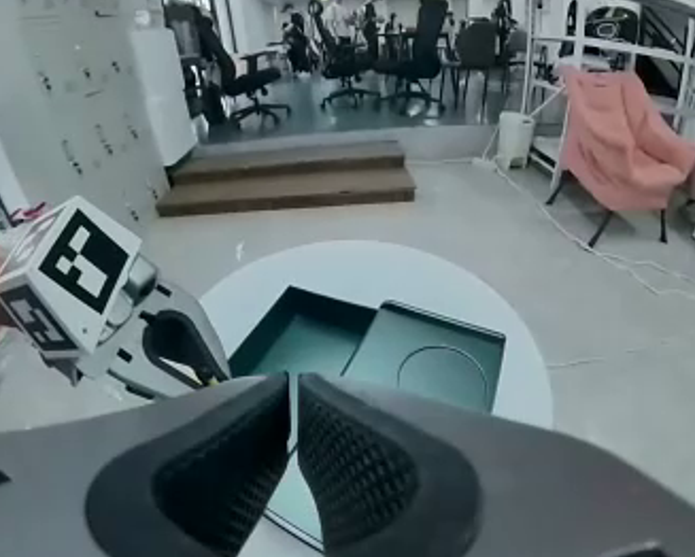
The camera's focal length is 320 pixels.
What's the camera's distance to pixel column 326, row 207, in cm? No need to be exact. 251
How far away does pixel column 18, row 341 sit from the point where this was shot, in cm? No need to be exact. 137
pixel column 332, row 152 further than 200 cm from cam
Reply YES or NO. YES.
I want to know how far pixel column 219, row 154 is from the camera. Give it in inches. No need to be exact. 115
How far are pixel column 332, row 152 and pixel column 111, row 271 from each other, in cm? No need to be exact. 286
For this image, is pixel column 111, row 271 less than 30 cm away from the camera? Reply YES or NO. YES.
